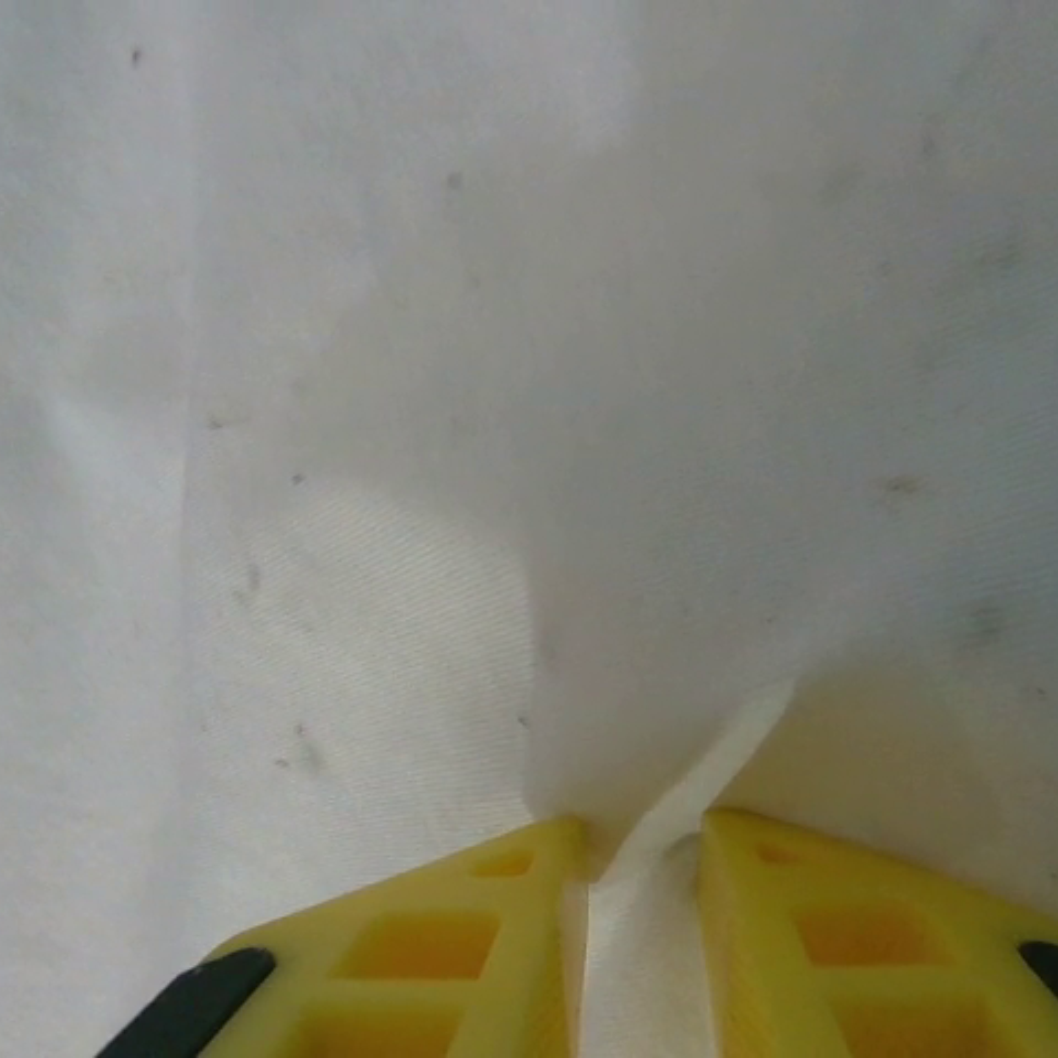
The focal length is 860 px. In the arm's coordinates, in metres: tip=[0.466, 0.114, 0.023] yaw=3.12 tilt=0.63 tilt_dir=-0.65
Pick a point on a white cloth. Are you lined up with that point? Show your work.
White cloth: pixel (455, 395)
Where the gripper would land if lowered vertically: (672, 836)
Gap right in the image ≈ -0.028 m
Gap up in the image ≈ 0.051 m
Image right, in the arm's axes = (cos(yaw), sin(yaw)) = (cos(3.12), sin(3.12)) = (-1.000, 0.022)
Image up, in the arm's axes = (-sin(yaw), cos(yaw)) = (-0.022, -1.000)
Move = gap right × image right + gap up × image up = -0.028 × (-1.000, 0.022) + 0.051 × (-0.022, -1.000) = (0.027, -0.052) m
Target = tip + move = (0.466, 0.114) + (0.027, -0.052) = (0.493, 0.062) m
Length of the move = √(0.027² + (-0.052)²) = 0.059 m
Lined up (within 0.02 m)? 0.059 ≥ 0.02, so no
